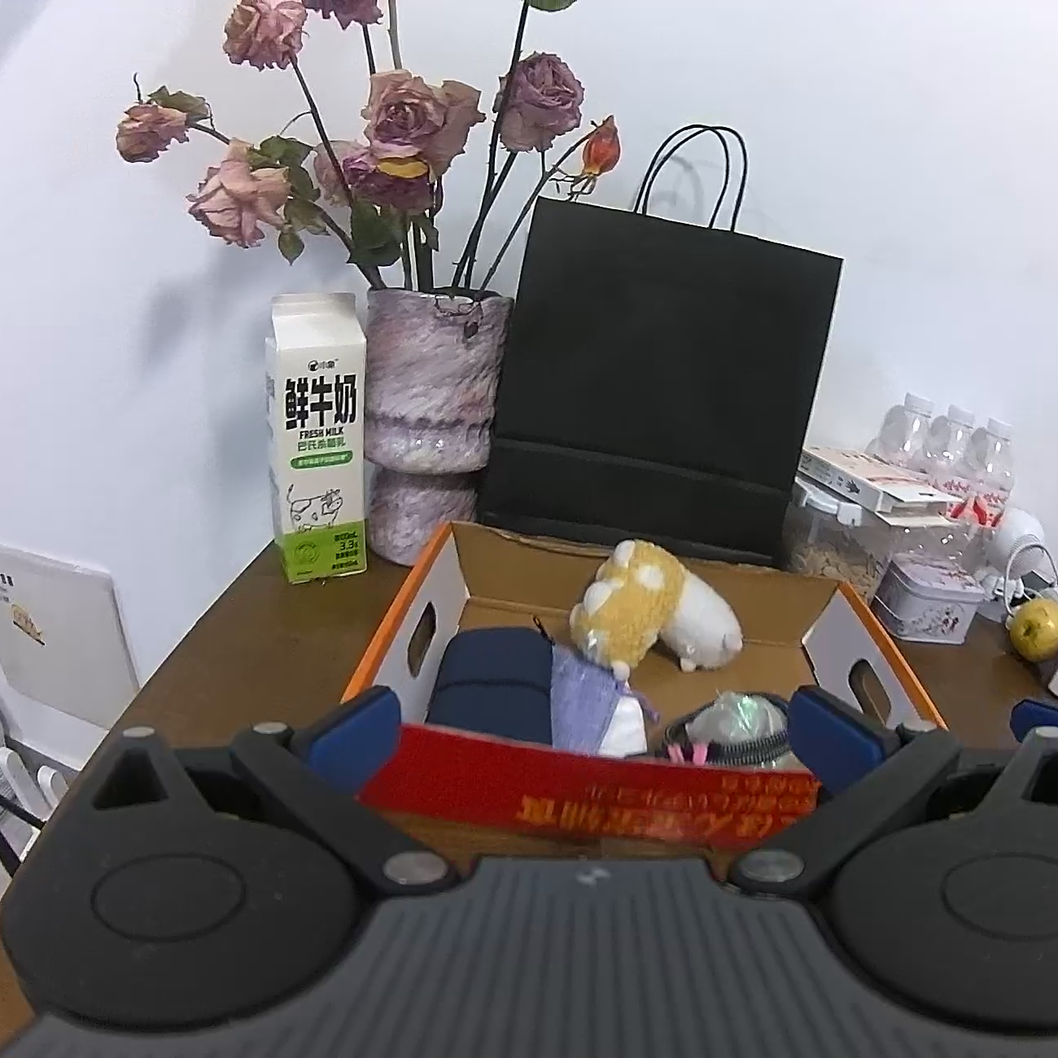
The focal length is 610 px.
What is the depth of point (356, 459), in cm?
45.9
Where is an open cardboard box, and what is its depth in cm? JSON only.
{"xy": [849, 631], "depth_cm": 44.2}
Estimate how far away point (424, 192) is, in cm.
34.3
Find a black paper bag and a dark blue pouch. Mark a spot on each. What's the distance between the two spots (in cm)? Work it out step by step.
Black paper bag: at (657, 391), depth ≈ 47.4 cm
Dark blue pouch: at (491, 684), depth ≈ 34.4 cm
Offset in the image plane ≈ 23.1 cm
Depth offset = 47.4 − 34.4 = 13.0 cm
Total distance = √(offset in the image plane² + depth offset²) = √(23.1² + 13.0²) = 26.5 cm
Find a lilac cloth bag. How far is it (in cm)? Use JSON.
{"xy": [584, 701], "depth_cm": 37.4}
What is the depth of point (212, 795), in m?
0.08
